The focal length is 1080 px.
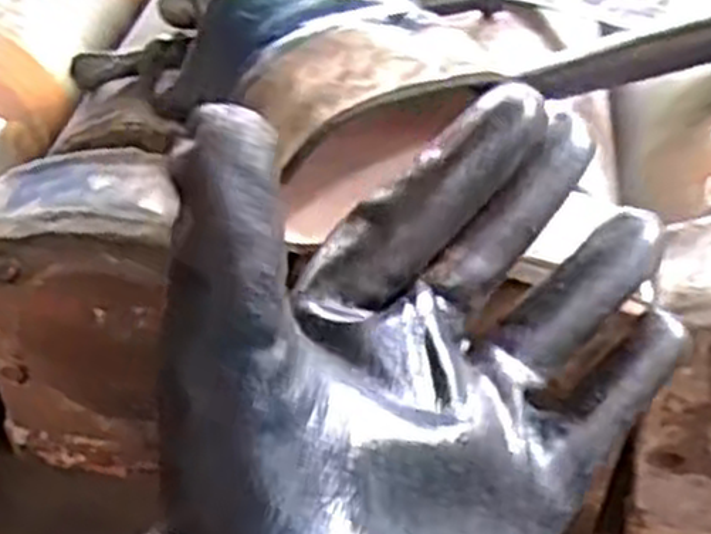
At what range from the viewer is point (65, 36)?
0.71 meters

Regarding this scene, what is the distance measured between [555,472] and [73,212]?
0.28m

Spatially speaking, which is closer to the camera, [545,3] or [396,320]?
[396,320]

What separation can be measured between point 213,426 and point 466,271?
0.10 meters

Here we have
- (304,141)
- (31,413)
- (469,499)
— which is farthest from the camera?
(31,413)

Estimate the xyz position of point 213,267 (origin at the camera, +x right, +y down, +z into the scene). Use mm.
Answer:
(-36, 0, 270)

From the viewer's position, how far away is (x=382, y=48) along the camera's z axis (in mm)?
460

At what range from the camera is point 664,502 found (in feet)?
1.81

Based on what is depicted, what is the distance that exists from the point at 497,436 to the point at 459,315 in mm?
39

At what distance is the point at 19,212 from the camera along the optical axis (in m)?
0.51

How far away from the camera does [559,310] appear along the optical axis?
35.5cm

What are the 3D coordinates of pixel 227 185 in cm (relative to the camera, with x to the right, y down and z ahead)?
(-3.2, -2.0, 26.6)

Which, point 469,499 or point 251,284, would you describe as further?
point 469,499

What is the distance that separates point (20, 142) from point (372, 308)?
36.9 cm

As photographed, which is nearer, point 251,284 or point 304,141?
point 251,284

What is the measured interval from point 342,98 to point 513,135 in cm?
12.3

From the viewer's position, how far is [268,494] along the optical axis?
10.87 inches

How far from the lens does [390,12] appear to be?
20.14 inches

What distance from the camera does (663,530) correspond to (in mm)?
568

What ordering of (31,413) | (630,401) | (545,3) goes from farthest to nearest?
1. (545,3)
2. (31,413)
3. (630,401)

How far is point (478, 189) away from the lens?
13.36 inches

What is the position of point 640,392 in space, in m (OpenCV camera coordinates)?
(0.089, 0.039, 0.356)
